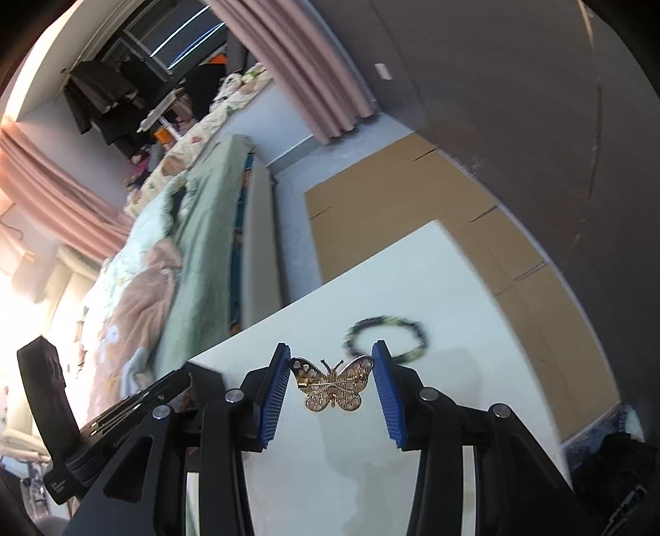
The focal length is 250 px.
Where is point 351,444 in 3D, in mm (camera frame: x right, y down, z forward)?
(19, 143, 192)

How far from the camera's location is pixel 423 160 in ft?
3.18

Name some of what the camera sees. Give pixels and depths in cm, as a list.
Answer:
- gold butterfly brooch (332, 384): 11.8 cm

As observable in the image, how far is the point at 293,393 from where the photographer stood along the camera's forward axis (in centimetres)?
24.9

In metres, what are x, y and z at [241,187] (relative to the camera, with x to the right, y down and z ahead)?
(-0.386, -0.414, 1.011)

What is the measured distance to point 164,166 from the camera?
1350 mm

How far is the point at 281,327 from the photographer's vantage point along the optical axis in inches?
11.86

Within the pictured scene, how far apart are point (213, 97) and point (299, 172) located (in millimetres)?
929

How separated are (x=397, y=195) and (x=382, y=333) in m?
0.85

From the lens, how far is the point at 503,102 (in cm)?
36.2

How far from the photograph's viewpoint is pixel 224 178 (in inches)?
34.85

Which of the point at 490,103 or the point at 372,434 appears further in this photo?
the point at 490,103

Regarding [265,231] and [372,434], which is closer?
[372,434]

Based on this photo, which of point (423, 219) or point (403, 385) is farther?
point (423, 219)

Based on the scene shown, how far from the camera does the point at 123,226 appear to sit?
1.49 metres

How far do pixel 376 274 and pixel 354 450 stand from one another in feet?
0.58

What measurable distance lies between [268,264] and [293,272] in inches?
6.52

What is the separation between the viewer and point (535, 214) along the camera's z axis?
0.51m
